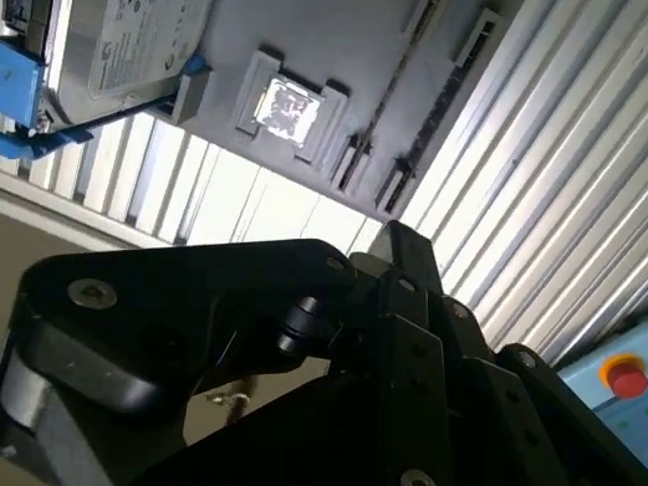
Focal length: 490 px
Input: Which side edge of the image does the small square silver processor chip at (287, 110) manage to be nearer to than the hard drive, left or right?
Options: right | left
Output: right
Input: Imagine showing someone this image flipped left-to-right; which object would they see farther right, the hard drive or the small square silver processor chip at (287, 110)?
Options: the small square silver processor chip | the hard drive
Output: the hard drive
Input: Suppose a leash fixed at the camera lets a toy go as far as the hard drive at most. Could the toy get to the small square silver processor chip at (287, 110)?
Options: no | yes
Output: no
Input: If the small square silver processor chip at (287, 110) and the hard drive were towed in a line straight toward the camera, would the hard drive be in front?
Options: no | yes
Output: yes
